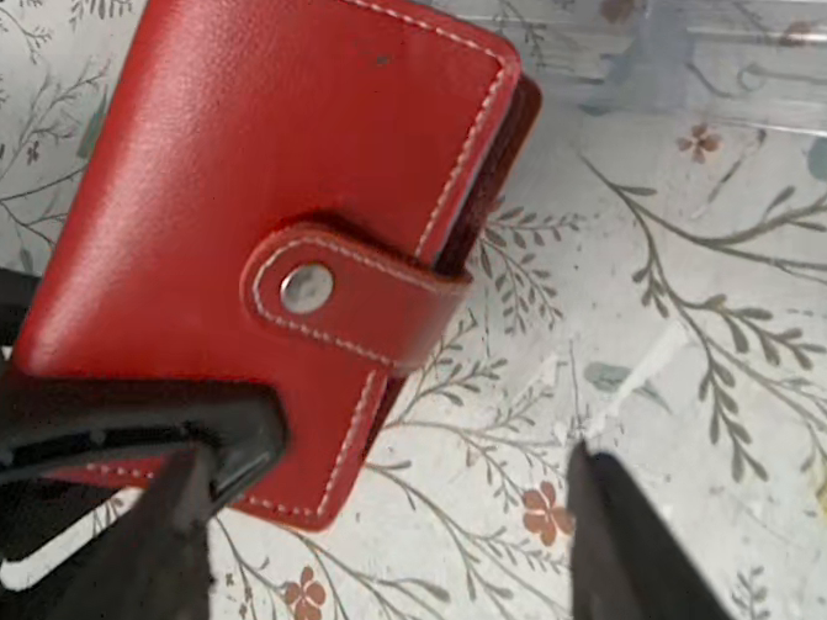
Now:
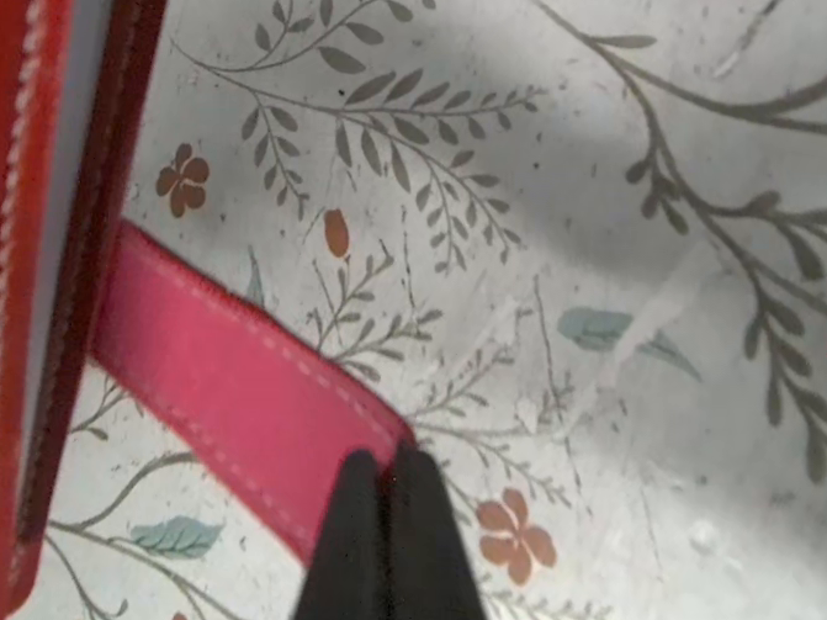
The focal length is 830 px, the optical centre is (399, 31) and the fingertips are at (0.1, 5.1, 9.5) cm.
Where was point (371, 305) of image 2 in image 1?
[460, 353]
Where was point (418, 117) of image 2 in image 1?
[500, 228]
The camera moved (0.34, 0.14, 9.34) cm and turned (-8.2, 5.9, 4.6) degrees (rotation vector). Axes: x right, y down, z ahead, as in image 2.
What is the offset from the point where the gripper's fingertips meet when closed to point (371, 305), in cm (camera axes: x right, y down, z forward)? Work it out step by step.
In image 1: (460, 353)
Lens distortion: small, but non-square pixels can throw off triangulation
Depth by eye: about 17.0 cm
Right of the camera: about -0.6 cm
Down from the camera: about 5.2 cm
From the fingertips = (right, down, depth) - fingertips = (-0.6, 5.2, 17.0) - (0.1, 5.1, 9.5) = (-0.7, 0.1, 7.5) cm
Between the fingers? no
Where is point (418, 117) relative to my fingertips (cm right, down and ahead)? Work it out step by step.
In image 1: (500, 228)
Lens distortion: small, but non-square pixels can throw off triangulation
Depth by eye: about 17.1 cm
Right of the camera = (x - centre x) * depth / focal length = (418 - 399) * 17.1 / 830 = 0.4 cm
Down from the camera = (y - centre y) * depth / focal length = (117 - 31) * 17.1 / 830 = 1.8 cm
From the fingertips = (right, down, depth) - fingertips = (0.4, 1.8, 17.1) - (0.1, 5.1, 9.5) = (0.3, -3.3, 7.6) cm
Between the fingers? no
